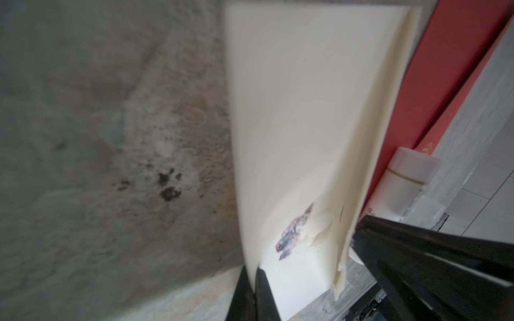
* **L/R of the purple glitter sticker at (286, 244) w.r.t. gripper:** right
* **fingertips to the purple glitter sticker at (286, 244) along approach axis:** 1.9 centimeters
